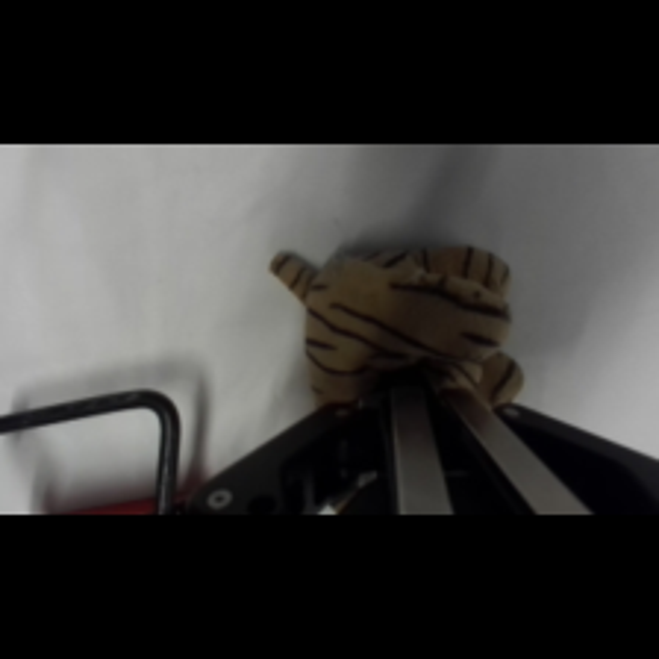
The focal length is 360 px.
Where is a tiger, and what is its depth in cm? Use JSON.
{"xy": [445, 313], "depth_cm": 12.9}
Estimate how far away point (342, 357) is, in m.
0.14
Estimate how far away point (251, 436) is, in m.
0.18
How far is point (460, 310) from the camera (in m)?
0.13
